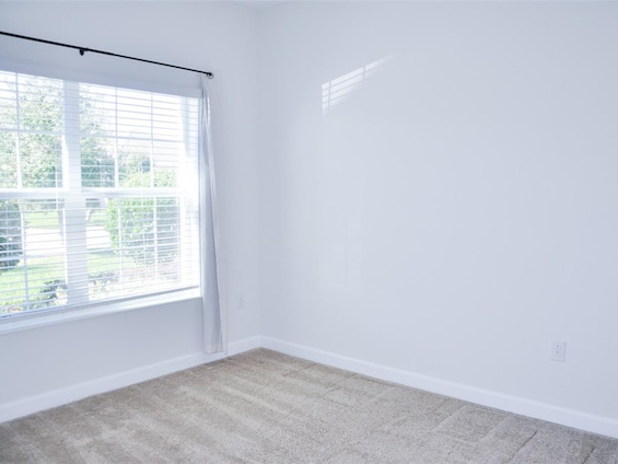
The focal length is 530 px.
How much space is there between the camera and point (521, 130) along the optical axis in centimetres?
305

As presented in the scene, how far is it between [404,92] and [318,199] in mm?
1040

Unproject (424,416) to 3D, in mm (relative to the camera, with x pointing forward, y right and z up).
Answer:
(3126, 688, -1093)

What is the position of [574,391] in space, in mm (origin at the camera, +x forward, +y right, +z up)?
(2956, 1497, -896)

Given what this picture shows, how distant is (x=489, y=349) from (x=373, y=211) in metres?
1.20

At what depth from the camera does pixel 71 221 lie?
3332 mm

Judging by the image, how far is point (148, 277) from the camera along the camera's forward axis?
149 inches

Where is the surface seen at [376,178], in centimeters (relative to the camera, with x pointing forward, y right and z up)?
(371, 48, 37)

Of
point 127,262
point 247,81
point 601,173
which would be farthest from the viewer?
point 247,81

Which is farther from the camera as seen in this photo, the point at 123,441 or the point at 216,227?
the point at 216,227

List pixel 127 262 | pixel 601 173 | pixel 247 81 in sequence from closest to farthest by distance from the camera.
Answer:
pixel 601 173, pixel 127 262, pixel 247 81

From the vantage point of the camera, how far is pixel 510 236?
123 inches

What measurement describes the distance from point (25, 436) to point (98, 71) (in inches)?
86.1

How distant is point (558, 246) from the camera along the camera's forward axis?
2.96 m

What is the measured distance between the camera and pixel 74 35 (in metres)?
3.25

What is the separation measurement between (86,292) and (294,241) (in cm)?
158

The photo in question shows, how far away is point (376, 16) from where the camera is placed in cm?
362

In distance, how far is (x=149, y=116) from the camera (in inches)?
145

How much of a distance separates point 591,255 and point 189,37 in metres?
3.03

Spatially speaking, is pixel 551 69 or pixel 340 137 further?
pixel 340 137

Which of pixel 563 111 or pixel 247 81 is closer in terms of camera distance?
pixel 563 111

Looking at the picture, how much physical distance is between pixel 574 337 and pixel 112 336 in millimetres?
2869

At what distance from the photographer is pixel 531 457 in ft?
8.68
